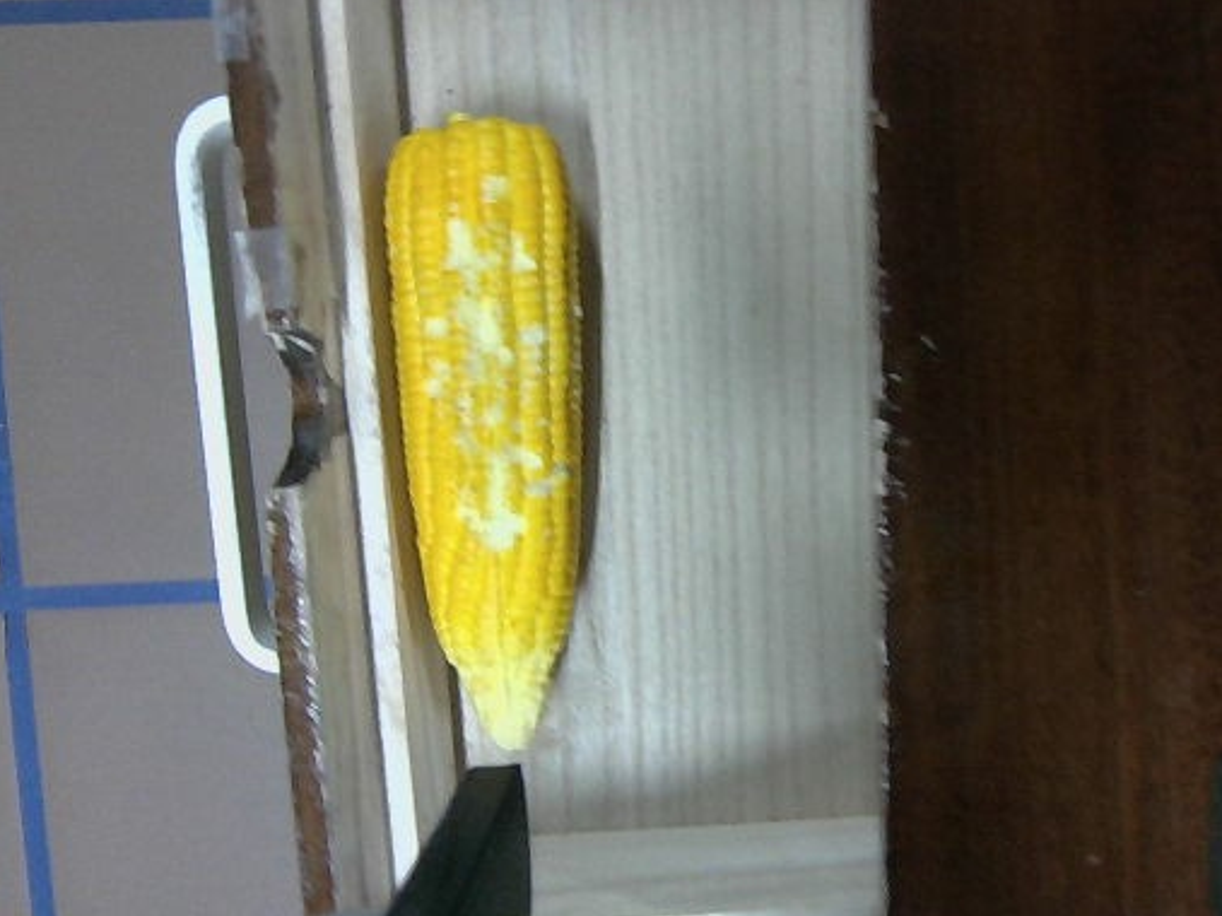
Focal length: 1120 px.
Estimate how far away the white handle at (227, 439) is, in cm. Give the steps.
True size ≈ 15.8 cm
Opposite edges: (200, 103), (245, 658)
Size in the image = √((245 − 200)² + (658 − 103)²) = 557 px
Depth = focal length × true size / size in the image = 1120 × 15.8 / 557 = 31.8 cm
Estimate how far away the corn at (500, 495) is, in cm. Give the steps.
True size ≈ 18.0 cm
Opposite edges: (472, 120), (520, 747)
Size in the image = √((520 − 472)² + (747 − 120)²) = 629 px
Depth = focal length × true size / size in the image = 1120 × 18.0 / 629 = 32.1 cm
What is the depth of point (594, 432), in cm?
34.5
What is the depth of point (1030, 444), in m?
0.260
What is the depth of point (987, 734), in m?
0.265
